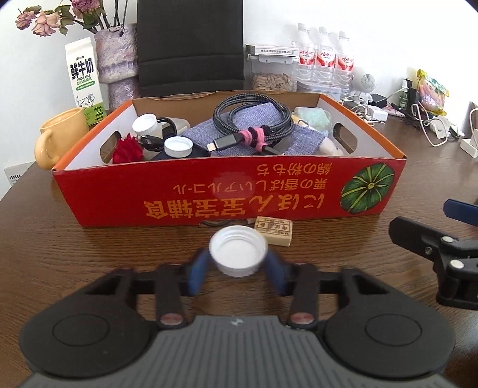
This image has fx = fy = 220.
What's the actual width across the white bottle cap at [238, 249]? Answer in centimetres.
~3.9 centimetres
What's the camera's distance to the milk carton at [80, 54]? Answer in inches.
~13.4 inches
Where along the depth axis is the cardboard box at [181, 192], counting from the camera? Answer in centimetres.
~16.9 centimetres
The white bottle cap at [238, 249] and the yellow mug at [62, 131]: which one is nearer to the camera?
the white bottle cap
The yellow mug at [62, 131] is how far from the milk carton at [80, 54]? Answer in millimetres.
~246 millimetres
